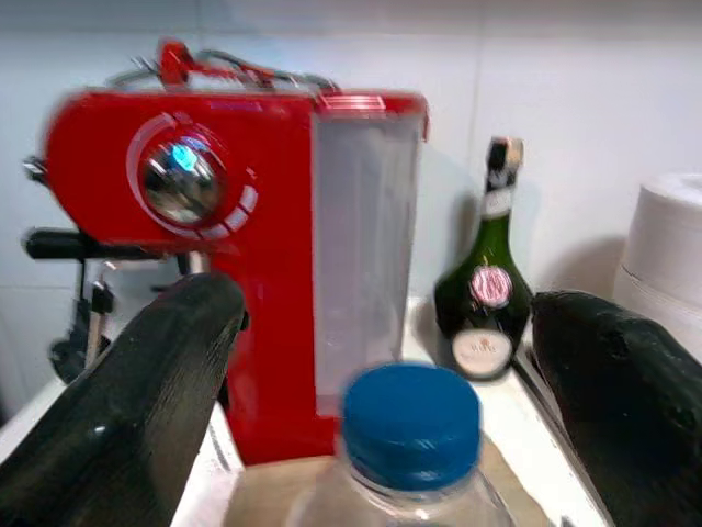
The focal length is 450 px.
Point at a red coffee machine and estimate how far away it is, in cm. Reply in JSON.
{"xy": [271, 175], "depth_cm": 26.0}
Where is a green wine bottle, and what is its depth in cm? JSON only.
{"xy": [484, 296], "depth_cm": 41.0}
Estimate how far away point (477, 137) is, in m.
0.473
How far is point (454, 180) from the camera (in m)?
0.488
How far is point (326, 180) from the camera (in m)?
0.263
